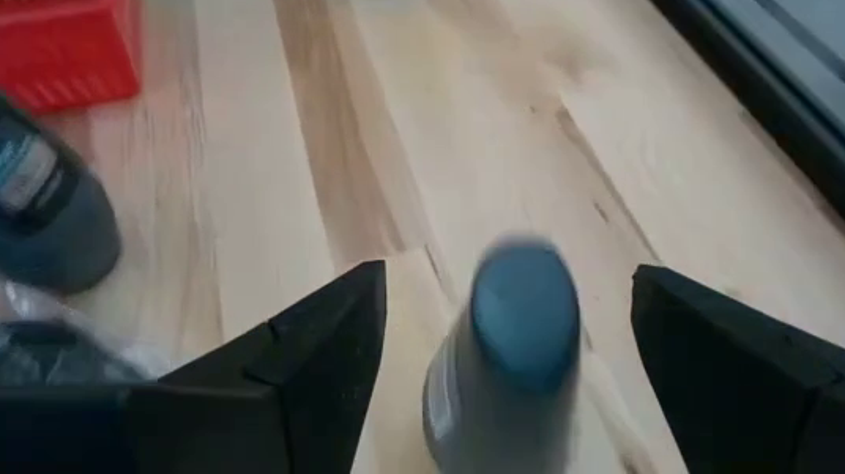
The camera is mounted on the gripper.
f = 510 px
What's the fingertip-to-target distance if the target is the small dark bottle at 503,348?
Around 2.8 cm to the small dark bottle at 503,348.
